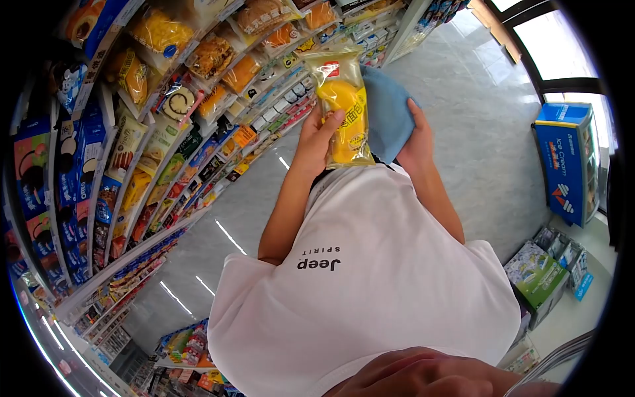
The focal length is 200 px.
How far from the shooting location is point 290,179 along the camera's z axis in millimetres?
352

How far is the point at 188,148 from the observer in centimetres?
63.9

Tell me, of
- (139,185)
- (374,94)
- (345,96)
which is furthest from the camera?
(139,185)

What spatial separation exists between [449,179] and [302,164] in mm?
1543

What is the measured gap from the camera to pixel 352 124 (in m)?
0.287

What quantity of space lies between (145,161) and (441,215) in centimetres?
81.1

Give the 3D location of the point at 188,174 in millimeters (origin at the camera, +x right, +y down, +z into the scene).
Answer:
(-580, -122, 822)

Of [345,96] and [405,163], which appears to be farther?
[405,163]

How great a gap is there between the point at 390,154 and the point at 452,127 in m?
1.306

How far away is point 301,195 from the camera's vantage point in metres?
0.366

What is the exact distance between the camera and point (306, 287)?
0.685ft

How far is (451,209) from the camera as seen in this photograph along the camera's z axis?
352 mm

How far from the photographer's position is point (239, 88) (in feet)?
1.634

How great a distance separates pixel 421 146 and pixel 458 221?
0.194 m

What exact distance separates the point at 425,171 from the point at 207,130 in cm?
68.8

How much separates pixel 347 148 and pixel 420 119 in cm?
14.4

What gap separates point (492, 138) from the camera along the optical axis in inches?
44.35

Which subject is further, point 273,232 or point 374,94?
point 273,232

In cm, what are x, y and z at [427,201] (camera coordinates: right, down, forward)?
(22.5, 0.1, 35.4)

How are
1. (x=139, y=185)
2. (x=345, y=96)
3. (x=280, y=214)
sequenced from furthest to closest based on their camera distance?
(x=139, y=185) → (x=280, y=214) → (x=345, y=96)

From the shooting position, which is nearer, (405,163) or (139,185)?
(405,163)

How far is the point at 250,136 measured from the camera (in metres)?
0.929

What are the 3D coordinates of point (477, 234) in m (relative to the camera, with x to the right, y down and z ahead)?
(1.429, 0.289, 1.311)
